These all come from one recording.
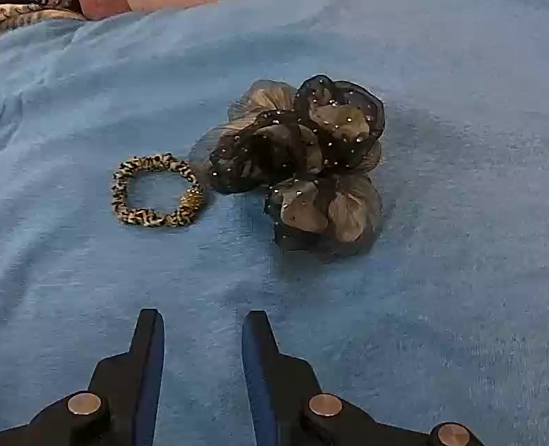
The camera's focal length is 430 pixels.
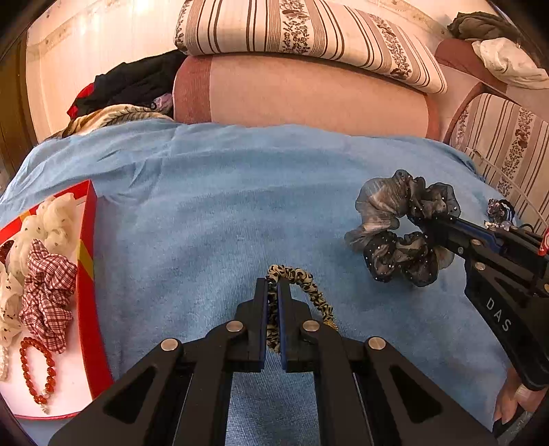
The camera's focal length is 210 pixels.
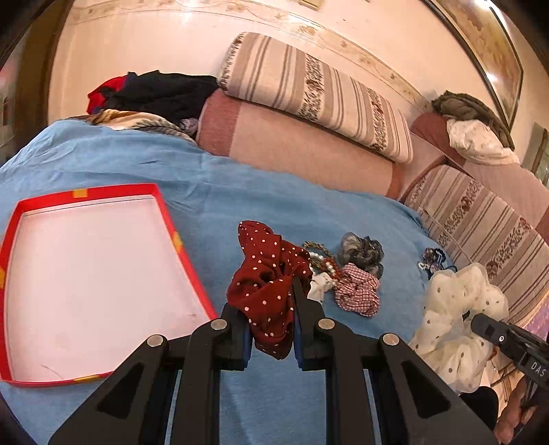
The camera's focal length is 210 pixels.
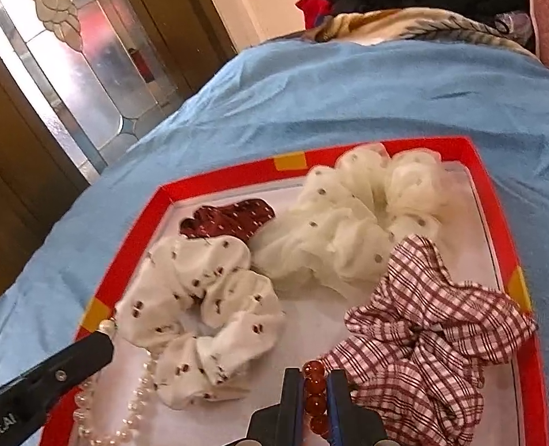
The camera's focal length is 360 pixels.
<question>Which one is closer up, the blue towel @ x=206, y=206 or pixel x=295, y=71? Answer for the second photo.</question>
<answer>Should be the blue towel @ x=206, y=206.</answer>
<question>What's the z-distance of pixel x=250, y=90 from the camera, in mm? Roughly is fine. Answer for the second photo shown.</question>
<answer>392 mm from the camera.</answer>
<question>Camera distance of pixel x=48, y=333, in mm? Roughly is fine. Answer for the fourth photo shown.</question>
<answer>That's 278 mm.</answer>
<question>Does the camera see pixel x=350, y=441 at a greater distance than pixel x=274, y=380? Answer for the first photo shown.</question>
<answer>no</answer>
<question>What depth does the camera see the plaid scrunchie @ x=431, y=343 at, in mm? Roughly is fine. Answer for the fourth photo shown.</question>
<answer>It's roughly 121 mm from the lens.</answer>
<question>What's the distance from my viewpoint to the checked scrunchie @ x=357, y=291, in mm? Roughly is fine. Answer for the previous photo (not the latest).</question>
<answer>I'd estimate 286 mm.</answer>
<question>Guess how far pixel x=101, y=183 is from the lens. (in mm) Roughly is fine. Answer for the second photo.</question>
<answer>Depth: 220 mm.</answer>
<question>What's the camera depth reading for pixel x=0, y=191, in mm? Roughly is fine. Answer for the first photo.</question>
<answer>Looks like 283 mm.</answer>
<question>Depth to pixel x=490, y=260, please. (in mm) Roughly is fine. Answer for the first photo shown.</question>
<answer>It's about 191 mm away.</answer>
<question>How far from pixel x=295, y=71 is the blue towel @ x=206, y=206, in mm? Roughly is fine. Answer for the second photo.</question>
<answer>My estimate is 398 mm.</answer>
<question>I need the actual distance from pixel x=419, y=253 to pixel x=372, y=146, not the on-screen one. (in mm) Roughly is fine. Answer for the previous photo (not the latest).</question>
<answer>It's about 382 mm.</answer>
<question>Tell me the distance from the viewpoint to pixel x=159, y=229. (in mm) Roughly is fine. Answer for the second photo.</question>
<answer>About 179 mm.</answer>
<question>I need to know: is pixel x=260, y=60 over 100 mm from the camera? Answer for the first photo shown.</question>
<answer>yes</answer>
